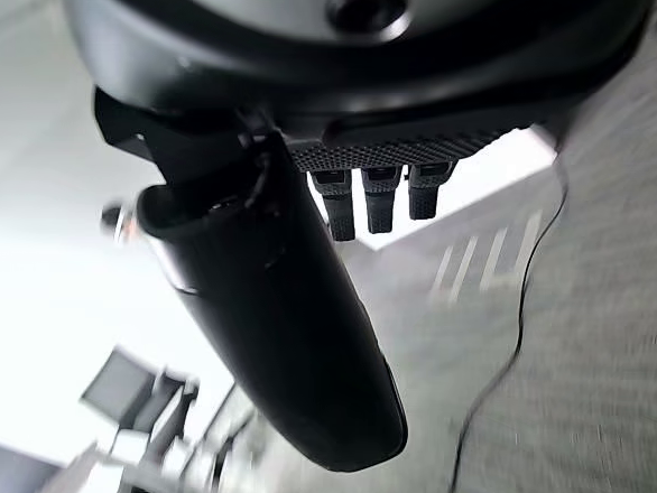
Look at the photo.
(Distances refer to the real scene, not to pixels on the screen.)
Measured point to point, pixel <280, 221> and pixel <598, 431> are 0.74 meters apart.
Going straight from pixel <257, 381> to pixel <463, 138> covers 0.07 meters.
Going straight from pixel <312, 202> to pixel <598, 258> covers 0.91 meters.
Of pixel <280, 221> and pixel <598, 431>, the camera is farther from pixel <598, 431>.
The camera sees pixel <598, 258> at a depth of 0.74 meters.
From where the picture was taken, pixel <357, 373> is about 0.08 meters away.
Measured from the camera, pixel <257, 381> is 0.07 meters away.
